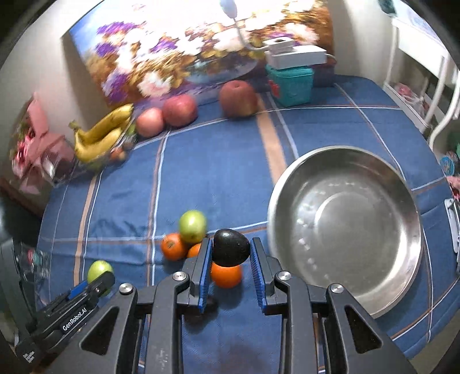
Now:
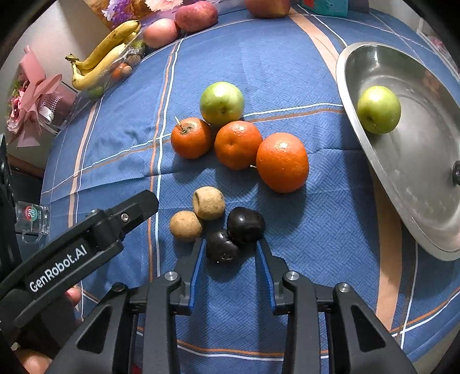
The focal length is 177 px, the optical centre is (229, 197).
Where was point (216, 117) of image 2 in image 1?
[189, 240]
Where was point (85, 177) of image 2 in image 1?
[90, 247]
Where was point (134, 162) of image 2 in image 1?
[134, 252]
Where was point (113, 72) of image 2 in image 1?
[111, 154]
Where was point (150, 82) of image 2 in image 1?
[142, 179]
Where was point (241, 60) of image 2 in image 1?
[210, 177]
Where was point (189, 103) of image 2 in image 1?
[172, 212]
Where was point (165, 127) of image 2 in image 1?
[156, 230]
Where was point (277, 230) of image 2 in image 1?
[225, 306]
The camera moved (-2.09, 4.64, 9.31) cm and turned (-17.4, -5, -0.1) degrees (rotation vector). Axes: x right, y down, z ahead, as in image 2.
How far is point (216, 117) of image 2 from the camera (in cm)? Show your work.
Same point in image 1: (189, 240)
Lens distortion: too large to triangulate
Depth ≈ 12.3 cm
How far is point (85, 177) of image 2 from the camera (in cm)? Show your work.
Same point in image 1: (90, 247)
Lens distortion: too large to triangulate
Depth ≈ 22.1 cm
